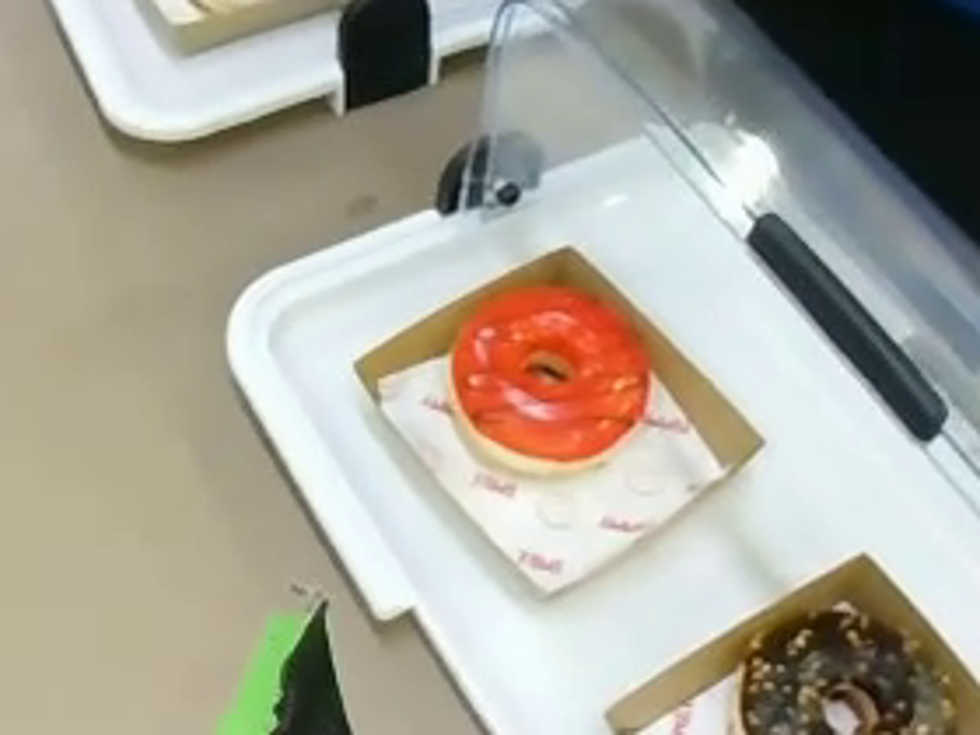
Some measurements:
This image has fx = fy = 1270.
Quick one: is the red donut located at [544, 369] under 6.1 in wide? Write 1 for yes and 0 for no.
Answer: 1
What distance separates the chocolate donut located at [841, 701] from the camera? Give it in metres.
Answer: 0.497 m
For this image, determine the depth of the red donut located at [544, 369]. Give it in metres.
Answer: 0.582 m
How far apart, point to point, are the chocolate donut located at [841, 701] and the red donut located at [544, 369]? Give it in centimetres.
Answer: 20.2 cm
